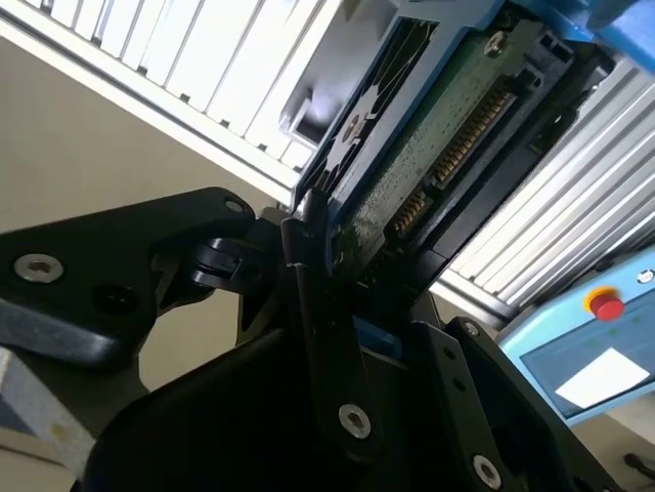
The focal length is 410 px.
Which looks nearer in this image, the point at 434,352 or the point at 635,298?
the point at 434,352

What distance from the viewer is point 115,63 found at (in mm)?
362

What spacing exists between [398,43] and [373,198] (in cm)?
7.3

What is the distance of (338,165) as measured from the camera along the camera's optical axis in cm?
15.7

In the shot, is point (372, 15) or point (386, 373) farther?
point (372, 15)

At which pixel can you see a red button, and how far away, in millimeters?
(606, 305), 412 millimeters

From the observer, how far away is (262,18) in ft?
1.11

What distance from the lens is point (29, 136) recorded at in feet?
3.95

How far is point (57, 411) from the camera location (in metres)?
0.06

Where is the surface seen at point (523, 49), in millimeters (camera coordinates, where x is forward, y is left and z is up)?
(87, -43, 42)

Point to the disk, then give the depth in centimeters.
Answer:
(440,132), 10.3 centimeters

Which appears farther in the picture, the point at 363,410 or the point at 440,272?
the point at 440,272

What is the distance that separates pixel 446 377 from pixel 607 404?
58.4cm

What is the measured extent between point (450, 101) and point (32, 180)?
154.3 cm

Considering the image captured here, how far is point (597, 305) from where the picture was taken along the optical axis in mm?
418

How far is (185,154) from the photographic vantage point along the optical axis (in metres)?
1.21

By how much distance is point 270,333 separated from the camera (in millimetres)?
88

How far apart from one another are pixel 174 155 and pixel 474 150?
1245 millimetres

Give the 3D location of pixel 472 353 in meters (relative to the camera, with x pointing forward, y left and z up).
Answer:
(0.111, -0.040, -0.030)
